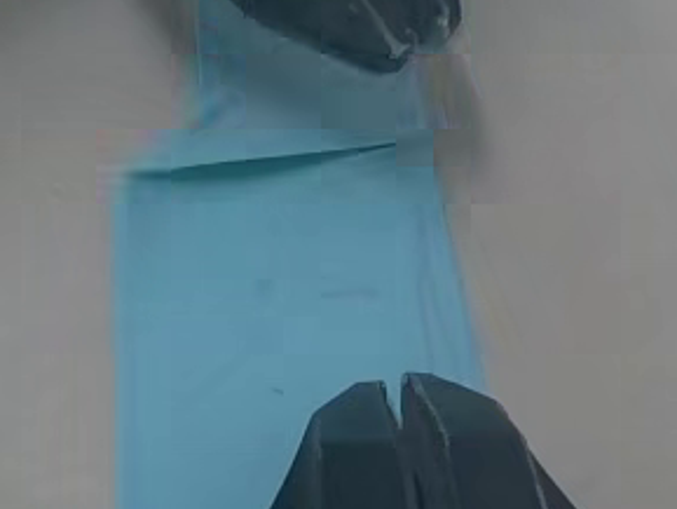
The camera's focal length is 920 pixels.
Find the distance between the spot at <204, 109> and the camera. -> ~5.3 inches
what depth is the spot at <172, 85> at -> ~5.4 inches
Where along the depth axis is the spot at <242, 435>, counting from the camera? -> ~4.2 inches
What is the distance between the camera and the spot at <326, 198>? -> ~4.9 inches
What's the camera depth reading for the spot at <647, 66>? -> ~5.4 inches
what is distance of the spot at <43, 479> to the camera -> ~4.2 inches
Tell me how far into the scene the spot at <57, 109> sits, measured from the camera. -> ~5.4 inches
